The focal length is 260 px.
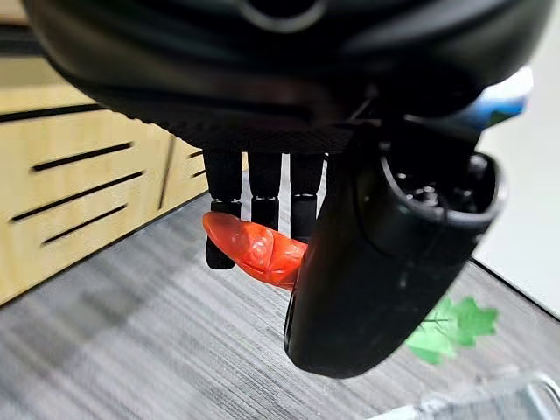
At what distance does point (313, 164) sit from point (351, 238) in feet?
0.302

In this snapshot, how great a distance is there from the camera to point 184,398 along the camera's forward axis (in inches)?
23.29

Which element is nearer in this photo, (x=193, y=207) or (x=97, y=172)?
(x=97, y=172)

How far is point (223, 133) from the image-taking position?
7.9 cm

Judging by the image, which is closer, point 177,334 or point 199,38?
point 199,38

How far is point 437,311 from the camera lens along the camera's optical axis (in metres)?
1.249

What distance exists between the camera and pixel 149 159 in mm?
643

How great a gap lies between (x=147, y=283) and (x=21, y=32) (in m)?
0.609

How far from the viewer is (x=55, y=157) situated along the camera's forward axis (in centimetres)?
43.2

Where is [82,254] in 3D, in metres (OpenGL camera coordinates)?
(-0.507, -0.081, -0.634)

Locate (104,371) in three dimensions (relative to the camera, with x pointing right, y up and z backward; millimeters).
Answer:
(-404, -322, -562)

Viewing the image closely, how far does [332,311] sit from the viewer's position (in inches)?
2.46

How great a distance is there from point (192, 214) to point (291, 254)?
3.099ft

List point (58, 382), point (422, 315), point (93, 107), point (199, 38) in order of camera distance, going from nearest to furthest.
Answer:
point (199, 38) < point (422, 315) < point (93, 107) < point (58, 382)

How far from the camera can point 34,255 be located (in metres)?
0.508

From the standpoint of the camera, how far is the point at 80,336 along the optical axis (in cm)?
58.6

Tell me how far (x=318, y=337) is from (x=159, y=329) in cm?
73.6

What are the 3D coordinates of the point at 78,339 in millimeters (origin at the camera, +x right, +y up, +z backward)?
(-476, -262, -582)

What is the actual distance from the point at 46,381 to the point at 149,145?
1.716ft

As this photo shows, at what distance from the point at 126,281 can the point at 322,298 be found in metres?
0.814

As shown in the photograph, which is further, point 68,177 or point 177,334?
point 177,334

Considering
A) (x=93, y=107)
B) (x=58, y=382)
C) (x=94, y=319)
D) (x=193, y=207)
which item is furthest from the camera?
(x=193, y=207)

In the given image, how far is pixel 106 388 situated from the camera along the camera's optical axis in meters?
0.544
